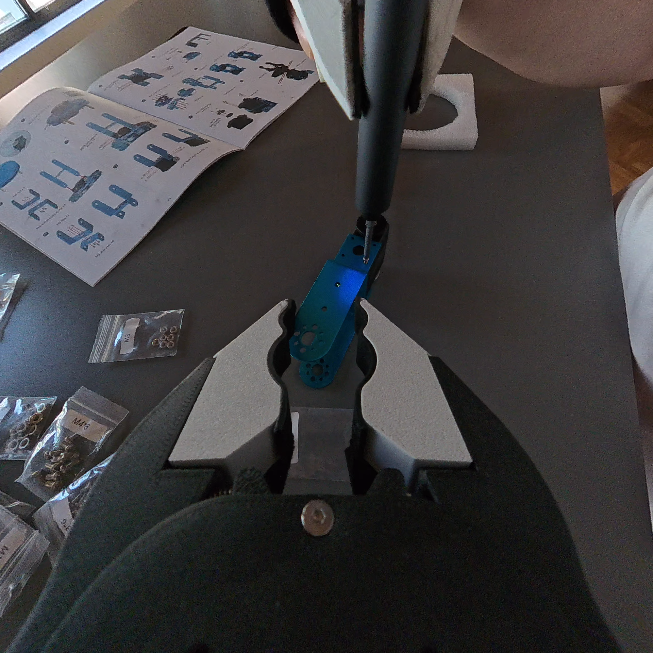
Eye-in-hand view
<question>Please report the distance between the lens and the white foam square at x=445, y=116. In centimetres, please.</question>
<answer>30.1 centimetres.</answer>
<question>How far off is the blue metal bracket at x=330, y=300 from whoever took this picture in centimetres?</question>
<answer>14.9 centimetres.</answer>
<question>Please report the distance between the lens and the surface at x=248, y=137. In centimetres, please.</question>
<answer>30.7 centimetres.</answer>
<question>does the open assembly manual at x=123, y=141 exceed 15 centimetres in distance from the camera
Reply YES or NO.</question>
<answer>YES.</answer>
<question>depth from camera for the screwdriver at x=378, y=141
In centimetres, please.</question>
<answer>9.7 centimetres.</answer>
